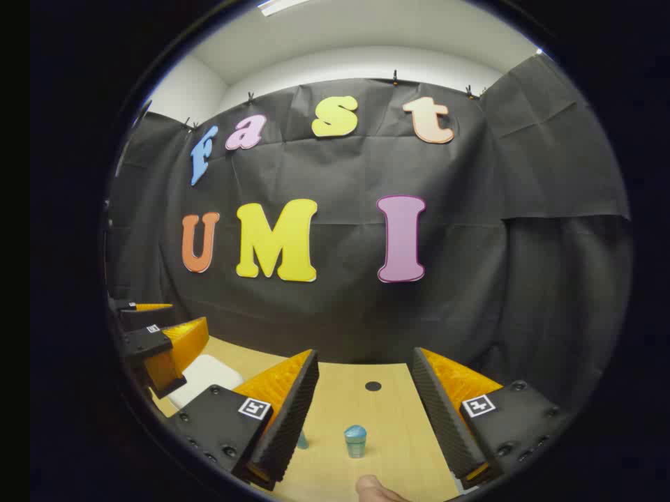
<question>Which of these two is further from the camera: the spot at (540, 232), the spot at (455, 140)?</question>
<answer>spot at (455, 140)</answer>
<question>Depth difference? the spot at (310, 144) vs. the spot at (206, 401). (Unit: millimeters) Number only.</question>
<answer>714</answer>
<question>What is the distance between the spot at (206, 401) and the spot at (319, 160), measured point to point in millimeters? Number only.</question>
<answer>839</answer>
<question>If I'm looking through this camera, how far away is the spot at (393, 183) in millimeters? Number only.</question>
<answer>744</answer>
